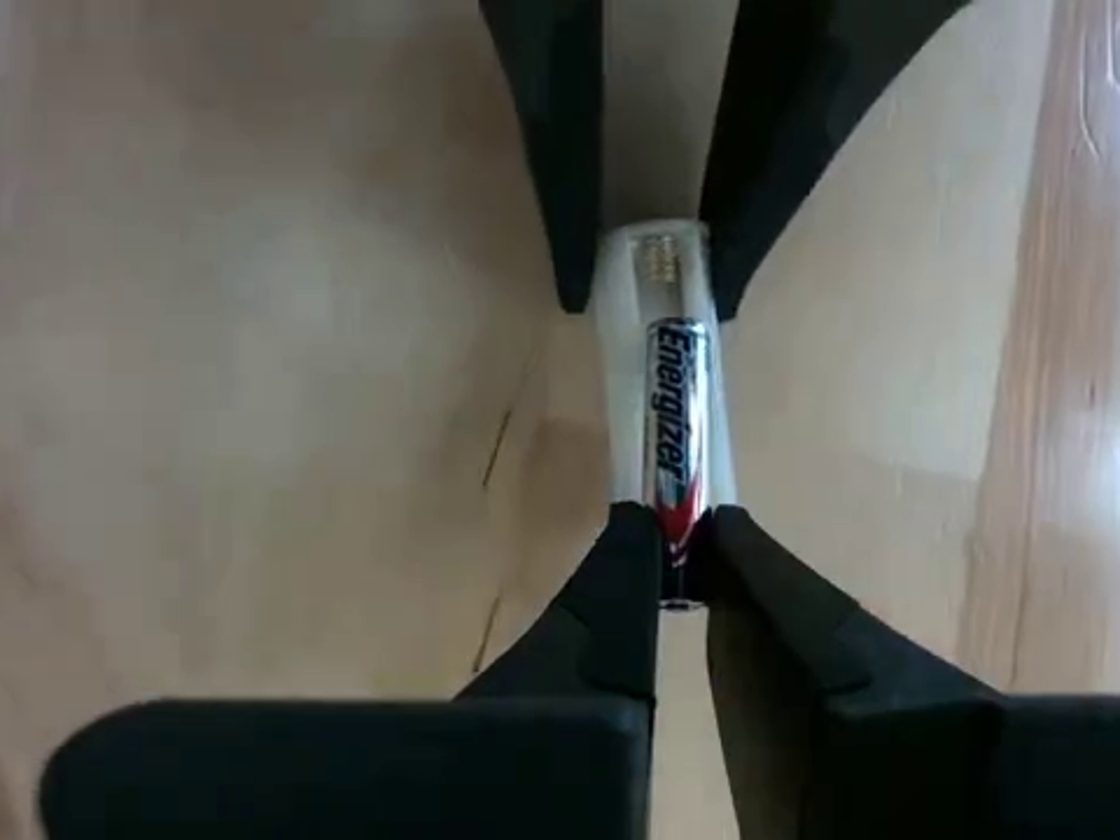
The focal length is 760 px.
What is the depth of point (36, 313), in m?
0.120
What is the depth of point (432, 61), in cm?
13.3
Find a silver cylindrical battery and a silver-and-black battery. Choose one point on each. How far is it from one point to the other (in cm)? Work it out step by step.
Silver cylindrical battery: at (677, 444), depth ≈ 10.9 cm
Silver-and-black battery: at (652, 288), depth ≈ 12.0 cm
Difference in the image plane ≈ 2.5 cm
Depth difference = 12.0 − 10.9 = 1.1 cm
Straight-line distance = √(difference in the image plane² + depth difference²) = √(2.5² + 1.1²) = 2.7 cm
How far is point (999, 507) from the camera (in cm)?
15.6
